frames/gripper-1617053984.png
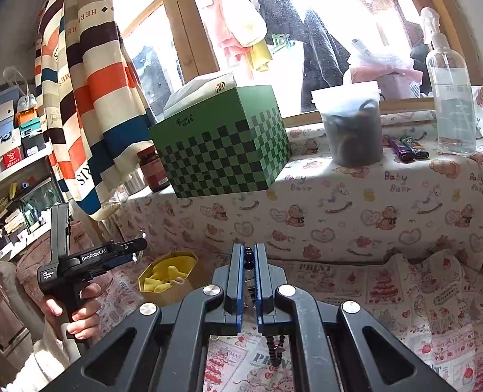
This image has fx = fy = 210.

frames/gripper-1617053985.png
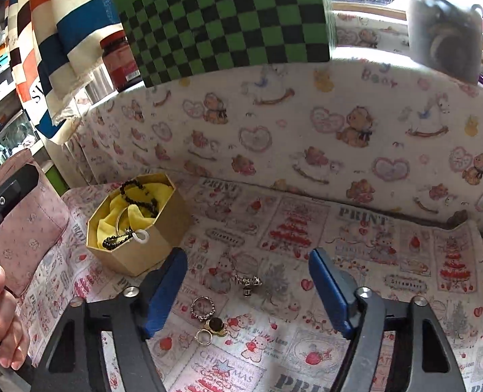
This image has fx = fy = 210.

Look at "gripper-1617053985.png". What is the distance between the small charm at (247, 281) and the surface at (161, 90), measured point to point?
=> 21.6 cm
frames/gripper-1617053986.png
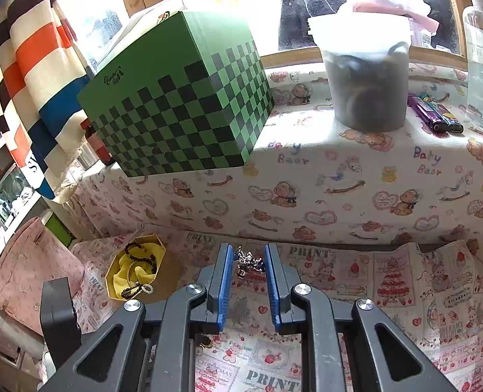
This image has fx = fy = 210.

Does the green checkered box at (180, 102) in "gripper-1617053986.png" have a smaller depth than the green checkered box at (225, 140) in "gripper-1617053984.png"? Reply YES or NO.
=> YES
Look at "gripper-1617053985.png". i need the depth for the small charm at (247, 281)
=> 16.0 cm
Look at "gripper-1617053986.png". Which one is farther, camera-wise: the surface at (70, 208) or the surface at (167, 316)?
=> The surface at (70, 208)
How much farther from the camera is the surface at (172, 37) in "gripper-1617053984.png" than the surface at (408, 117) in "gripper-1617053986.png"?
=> 25.5 cm
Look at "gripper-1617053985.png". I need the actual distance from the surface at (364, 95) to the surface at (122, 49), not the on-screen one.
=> 32.1 cm
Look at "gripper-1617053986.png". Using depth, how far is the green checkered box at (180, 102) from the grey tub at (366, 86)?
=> 14.8 cm
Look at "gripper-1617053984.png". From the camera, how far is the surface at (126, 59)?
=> 36.5 cm
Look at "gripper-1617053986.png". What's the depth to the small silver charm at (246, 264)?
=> 12.5 cm
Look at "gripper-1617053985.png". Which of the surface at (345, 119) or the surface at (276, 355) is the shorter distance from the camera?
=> The surface at (276, 355)
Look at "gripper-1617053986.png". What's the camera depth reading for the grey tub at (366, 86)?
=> 12.7 cm
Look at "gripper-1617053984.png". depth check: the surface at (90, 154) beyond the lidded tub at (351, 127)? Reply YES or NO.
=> YES
